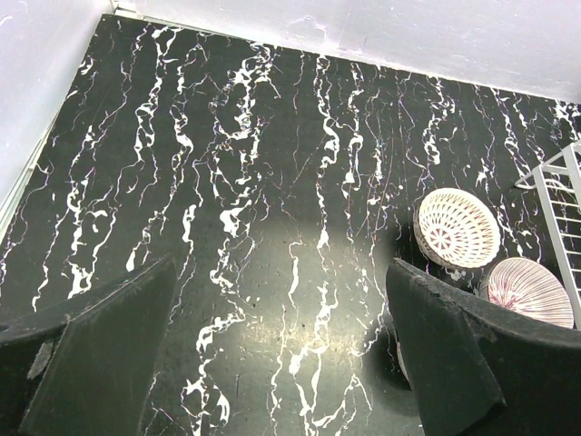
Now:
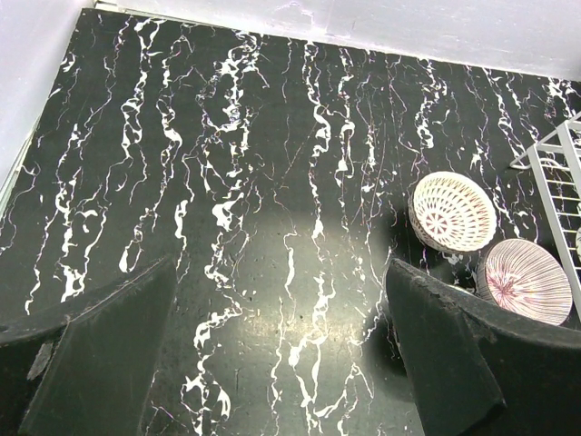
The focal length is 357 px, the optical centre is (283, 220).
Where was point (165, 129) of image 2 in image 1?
[177, 134]
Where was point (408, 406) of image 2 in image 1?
[407, 420]
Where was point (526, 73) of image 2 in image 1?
[534, 94]
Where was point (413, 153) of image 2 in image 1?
[420, 168]
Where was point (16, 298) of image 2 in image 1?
[24, 294]
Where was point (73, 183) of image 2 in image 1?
[85, 183]
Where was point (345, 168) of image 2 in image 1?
[352, 180]
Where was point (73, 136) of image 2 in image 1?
[88, 137]
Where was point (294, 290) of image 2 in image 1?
[297, 298]
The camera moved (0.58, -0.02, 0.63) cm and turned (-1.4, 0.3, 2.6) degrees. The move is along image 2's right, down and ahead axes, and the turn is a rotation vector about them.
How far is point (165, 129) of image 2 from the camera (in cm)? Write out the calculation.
Same point in image 1: (177, 134)
Lens distortion: small
Corrected for the turn = (177, 134) rotated by (1.4, -0.3, -2.6) degrees = (170, 130)
Disparity in x = 170 − 165 = 5 px, too small to triangulate
Estimated depth ≈ 49.6 cm
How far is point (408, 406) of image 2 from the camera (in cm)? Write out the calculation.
Same point in image 1: (407, 420)
Lens distortion: small
Corrected for the turn = (407, 420) rotated by (1.4, -0.3, -2.6) degrees = (412, 403)
Disparity in x = 412 − 408 = 4 px, too small to triangulate
Estimated depth ≈ 39.6 cm
